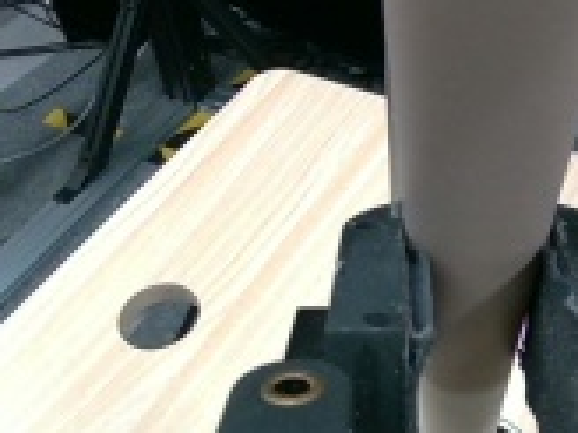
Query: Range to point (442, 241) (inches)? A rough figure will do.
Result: 4 inches
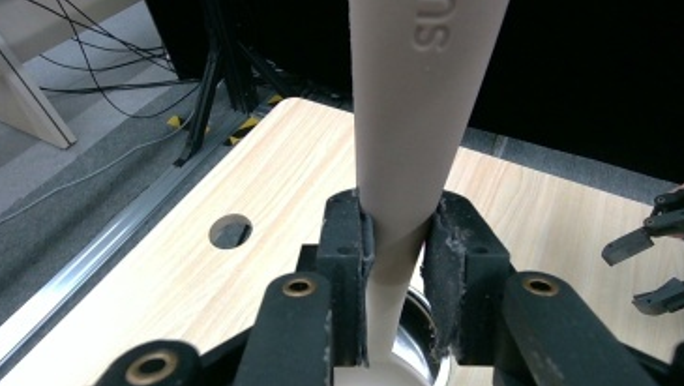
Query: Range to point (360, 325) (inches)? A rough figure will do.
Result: 3 inches
